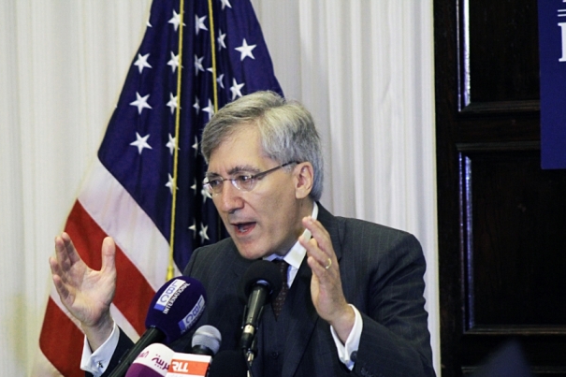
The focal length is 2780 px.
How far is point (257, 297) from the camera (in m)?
3.694
